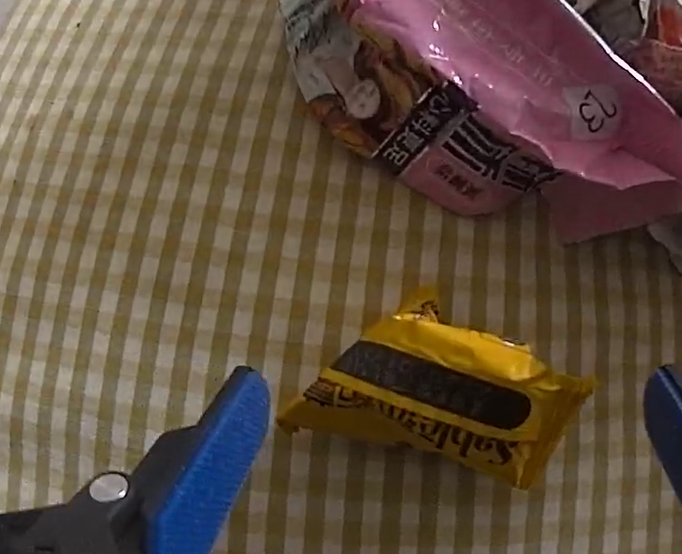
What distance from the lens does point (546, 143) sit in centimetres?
12.9

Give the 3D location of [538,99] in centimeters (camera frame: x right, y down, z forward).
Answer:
(5.0, -4.6, 13.1)

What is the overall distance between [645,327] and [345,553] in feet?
0.38

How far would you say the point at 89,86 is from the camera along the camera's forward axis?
0.17 metres

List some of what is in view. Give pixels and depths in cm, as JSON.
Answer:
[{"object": "large pink bag", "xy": [489, 40], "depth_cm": 13.1}, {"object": "checked tablecloth", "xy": [102, 166], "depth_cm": 16.4}]

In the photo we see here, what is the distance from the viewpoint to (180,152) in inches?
6.57

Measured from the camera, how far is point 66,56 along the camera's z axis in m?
0.17

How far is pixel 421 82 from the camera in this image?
138mm

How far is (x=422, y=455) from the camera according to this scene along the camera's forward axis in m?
0.15

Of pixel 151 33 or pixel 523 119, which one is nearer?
pixel 523 119

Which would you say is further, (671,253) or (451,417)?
(671,253)

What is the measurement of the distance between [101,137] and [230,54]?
52mm

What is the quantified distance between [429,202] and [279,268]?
50 millimetres

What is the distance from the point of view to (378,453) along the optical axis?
0.15 m

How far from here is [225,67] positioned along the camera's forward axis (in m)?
0.17

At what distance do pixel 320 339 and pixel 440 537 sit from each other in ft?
0.21

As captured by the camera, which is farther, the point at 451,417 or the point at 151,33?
the point at 151,33

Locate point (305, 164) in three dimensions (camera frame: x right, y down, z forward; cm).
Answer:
(-1.2, -3.4, 16.8)
